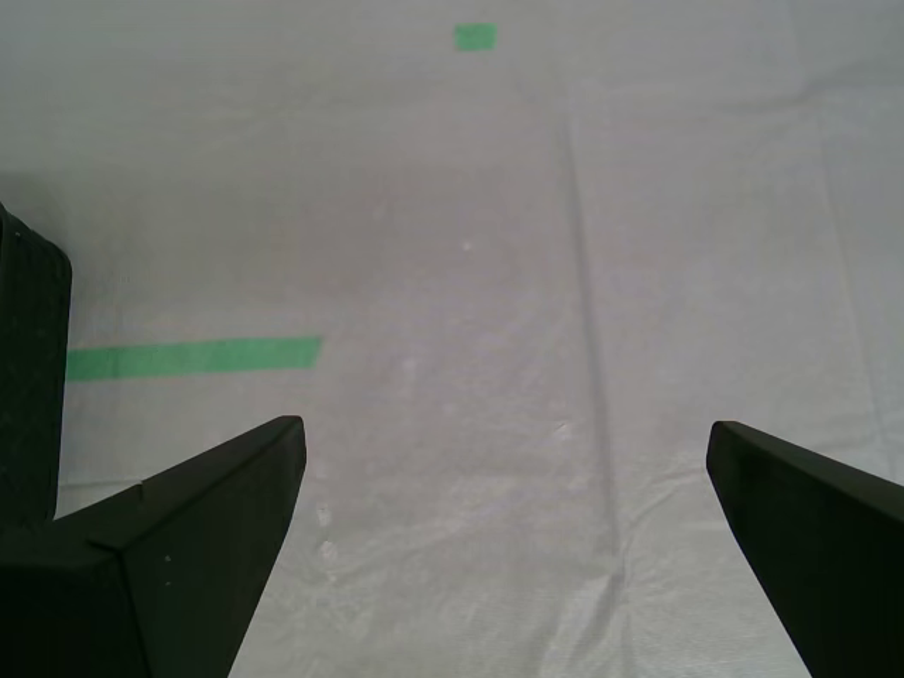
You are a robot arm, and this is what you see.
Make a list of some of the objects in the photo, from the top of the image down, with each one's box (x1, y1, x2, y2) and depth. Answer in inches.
green tape strip: [455, 23, 497, 51]; 14.7 in
black object: [0, 205, 72, 534]; 11.6 in
green tape strip: [66, 336, 322, 381]; 12.7 in

